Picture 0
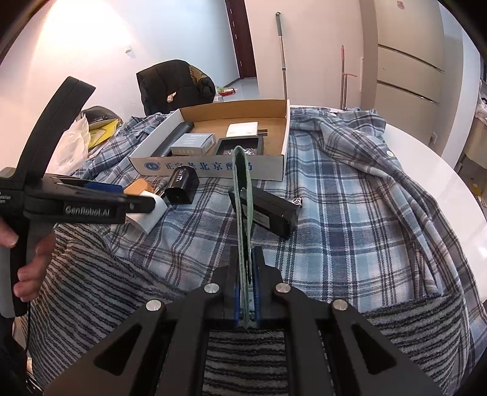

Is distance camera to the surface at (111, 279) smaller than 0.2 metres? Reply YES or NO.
YES
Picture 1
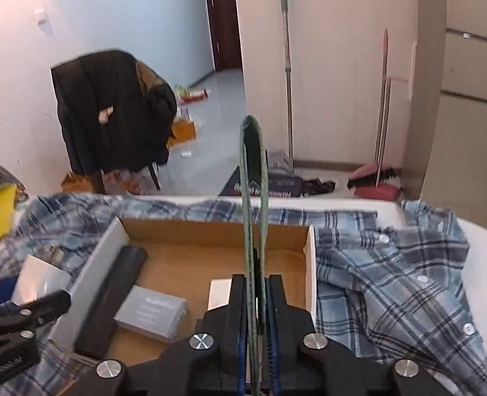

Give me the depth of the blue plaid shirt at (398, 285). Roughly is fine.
Roughly 0.27 metres
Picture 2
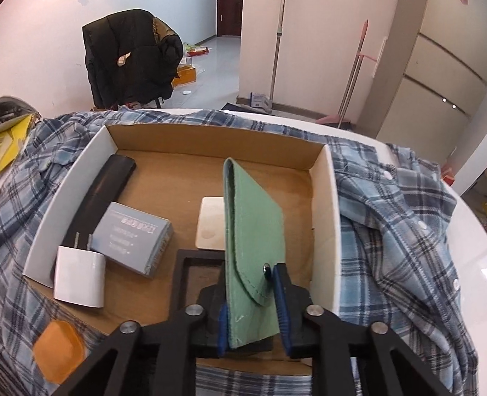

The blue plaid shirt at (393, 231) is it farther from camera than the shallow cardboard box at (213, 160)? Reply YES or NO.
NO
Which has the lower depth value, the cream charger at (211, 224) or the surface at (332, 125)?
The cream charger at (211, 224)
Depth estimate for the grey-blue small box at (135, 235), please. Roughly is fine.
Roughly 0.15 metres
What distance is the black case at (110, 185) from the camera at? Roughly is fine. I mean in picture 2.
Roughly 0.19 metres
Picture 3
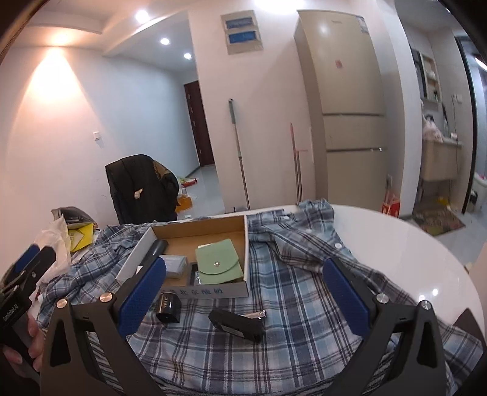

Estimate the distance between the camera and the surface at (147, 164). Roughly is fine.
Roughly 1.42 metres
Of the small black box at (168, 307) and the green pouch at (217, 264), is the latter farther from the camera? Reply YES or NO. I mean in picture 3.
YES
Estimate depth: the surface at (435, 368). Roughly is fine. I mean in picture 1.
Roughly 0.19 metres
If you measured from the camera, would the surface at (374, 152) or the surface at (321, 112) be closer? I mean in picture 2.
The surface at (374, 152)
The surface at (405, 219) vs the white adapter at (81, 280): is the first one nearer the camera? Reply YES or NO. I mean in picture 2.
NO
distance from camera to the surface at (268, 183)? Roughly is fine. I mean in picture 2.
Roughly 0.21 metres
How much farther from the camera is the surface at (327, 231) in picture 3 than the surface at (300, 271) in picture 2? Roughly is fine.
0.19 metres
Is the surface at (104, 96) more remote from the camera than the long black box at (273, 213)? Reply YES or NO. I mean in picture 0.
YES
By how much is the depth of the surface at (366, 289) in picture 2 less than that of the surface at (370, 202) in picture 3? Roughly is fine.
1.10 metres
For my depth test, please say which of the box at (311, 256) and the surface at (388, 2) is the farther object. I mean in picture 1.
The surface at (388, 2)
